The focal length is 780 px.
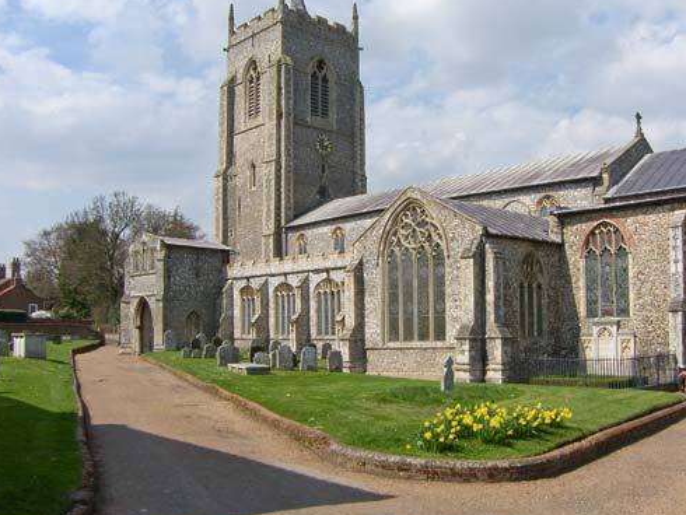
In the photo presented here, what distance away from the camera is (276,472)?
12.3 meters

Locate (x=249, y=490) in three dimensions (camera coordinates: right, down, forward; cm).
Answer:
(-131, 330, 1111)

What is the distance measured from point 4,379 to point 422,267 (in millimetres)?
13876

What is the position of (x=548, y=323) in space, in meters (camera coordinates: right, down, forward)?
(7.39, 2.40, 27.81)

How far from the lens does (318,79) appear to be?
55187mm

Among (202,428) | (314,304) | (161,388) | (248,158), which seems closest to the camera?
(202,428)

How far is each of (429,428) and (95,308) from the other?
59.6m

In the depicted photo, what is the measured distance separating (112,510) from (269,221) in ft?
135

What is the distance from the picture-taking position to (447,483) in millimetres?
11689

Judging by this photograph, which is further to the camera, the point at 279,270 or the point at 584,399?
the point at 279,270

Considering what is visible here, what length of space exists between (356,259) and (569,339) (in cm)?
844

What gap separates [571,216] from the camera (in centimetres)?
2853

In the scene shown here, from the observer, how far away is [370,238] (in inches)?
1167

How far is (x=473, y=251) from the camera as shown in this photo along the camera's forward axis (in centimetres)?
2556

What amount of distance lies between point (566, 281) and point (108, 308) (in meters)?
48.4

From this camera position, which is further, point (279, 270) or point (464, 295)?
point (279, 270)

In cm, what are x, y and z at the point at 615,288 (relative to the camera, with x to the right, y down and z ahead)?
(960, 111, 2712)

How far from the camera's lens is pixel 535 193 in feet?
118

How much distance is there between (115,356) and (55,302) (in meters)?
36.4

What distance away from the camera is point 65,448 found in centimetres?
1273

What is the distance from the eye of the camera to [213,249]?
46.3 meters

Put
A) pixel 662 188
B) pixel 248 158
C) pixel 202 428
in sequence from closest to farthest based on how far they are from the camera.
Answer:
1. pixel 202 428
2. pixel 662 188
3. pixel 248 158
